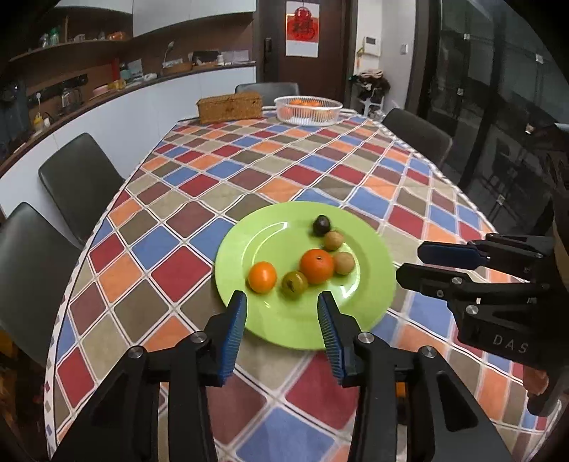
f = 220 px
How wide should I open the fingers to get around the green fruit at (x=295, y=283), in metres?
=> 0.029 m
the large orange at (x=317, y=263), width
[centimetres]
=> 3.6 cm
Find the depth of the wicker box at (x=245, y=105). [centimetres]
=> 70.8 cm
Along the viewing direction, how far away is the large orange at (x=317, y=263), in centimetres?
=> 23.5 cm
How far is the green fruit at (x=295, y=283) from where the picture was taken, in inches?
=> 8.9 in
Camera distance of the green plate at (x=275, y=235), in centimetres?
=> 30.3 cm
